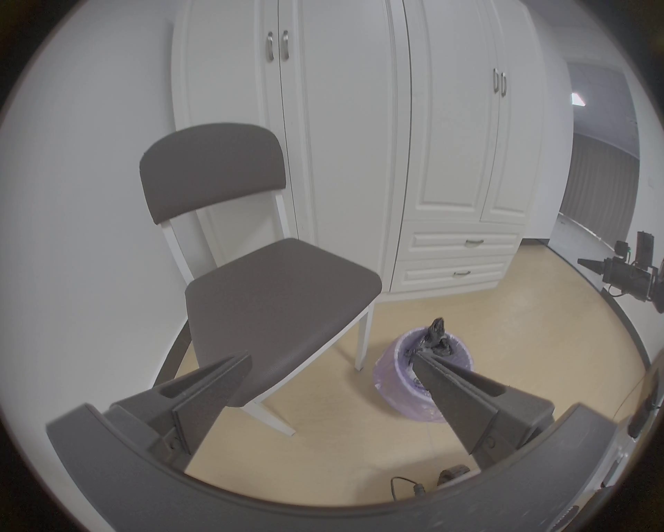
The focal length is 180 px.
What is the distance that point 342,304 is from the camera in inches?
12.85

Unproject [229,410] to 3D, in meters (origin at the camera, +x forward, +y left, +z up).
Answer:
(0.479, 0.368, -0.516)

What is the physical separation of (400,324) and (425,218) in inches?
19.14

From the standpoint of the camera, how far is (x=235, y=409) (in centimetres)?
48.8

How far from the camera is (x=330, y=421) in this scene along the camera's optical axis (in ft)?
1.542

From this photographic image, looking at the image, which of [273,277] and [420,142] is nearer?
[273,277]

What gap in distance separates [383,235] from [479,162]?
49.7 cm

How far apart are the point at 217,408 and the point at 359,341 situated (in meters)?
0.505

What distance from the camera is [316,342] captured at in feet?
0.895

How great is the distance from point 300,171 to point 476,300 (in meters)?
1.120

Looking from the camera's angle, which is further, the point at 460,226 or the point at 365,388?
the point at 460,226

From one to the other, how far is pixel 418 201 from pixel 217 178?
65.4 centimetres

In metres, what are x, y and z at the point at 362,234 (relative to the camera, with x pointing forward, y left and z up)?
(0.682, -0.119, 0.126)

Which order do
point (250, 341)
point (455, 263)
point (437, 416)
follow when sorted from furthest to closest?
point (455, 263), point (437, 416), point (250, 341)

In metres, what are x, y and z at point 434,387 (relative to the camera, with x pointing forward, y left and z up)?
(0.069, -0.050, -0.058)

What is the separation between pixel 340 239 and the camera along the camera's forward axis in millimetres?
690

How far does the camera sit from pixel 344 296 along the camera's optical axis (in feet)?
1.133

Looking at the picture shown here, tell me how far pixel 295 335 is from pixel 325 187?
48.3cm

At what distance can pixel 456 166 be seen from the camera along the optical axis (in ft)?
1.738

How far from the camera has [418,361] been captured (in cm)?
8.7

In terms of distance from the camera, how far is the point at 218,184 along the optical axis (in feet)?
1.249

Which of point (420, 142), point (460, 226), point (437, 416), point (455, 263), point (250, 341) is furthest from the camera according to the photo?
point (455, 263)

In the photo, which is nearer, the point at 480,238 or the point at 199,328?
the point at 199,328
